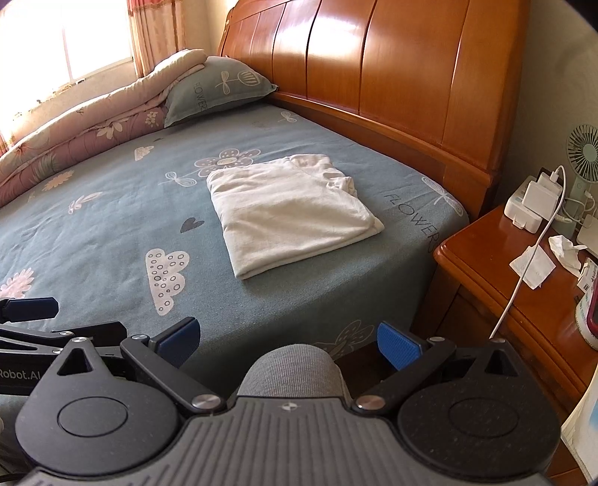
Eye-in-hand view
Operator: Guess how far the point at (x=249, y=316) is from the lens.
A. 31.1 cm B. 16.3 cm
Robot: A.
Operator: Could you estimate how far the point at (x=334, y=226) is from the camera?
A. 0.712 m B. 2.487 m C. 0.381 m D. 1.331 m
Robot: C.
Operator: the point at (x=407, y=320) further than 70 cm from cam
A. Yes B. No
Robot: B.
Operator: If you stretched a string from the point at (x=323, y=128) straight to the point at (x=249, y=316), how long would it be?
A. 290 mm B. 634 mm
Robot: B.
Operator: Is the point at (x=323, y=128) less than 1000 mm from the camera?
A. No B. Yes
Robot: B.
